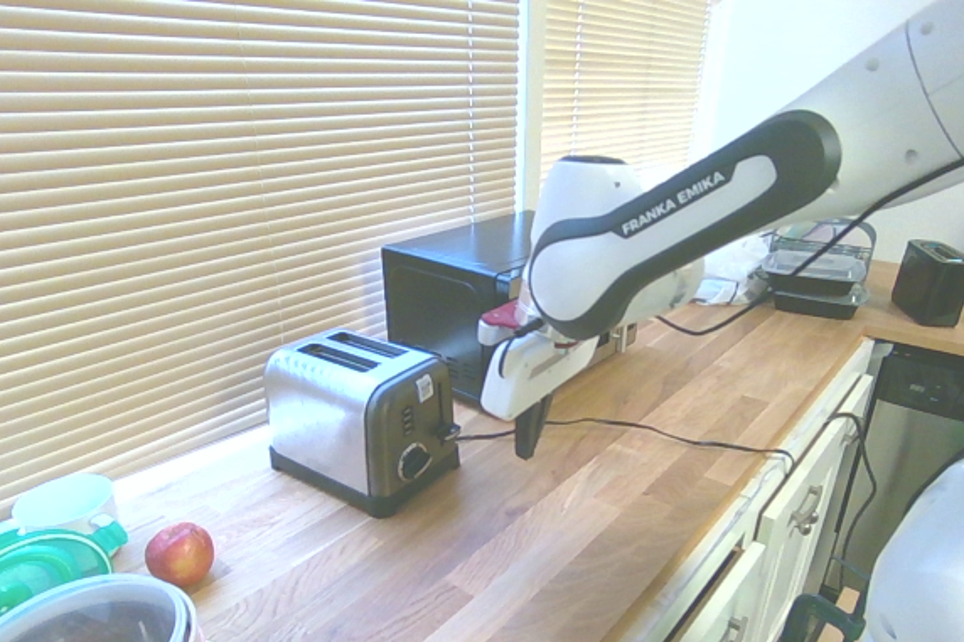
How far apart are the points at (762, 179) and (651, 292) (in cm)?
14.0
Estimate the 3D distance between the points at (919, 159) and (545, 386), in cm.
40.0
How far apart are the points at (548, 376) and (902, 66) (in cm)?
41.2
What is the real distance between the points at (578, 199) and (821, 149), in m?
0.24
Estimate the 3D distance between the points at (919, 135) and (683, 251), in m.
0.15
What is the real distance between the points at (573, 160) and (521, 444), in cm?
32.5
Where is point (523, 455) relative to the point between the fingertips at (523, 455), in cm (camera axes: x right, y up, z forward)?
0.0, 0.1, -1.0
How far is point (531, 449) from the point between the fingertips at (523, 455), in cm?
2.1
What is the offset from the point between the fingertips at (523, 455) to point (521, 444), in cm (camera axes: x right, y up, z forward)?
-0.3, 1.5, -1.9
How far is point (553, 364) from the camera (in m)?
0.73
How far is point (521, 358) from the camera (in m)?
0.67
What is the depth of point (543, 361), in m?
0.71
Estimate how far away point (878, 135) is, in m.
0.42
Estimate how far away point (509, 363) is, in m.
0.67
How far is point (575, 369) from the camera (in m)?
0.80
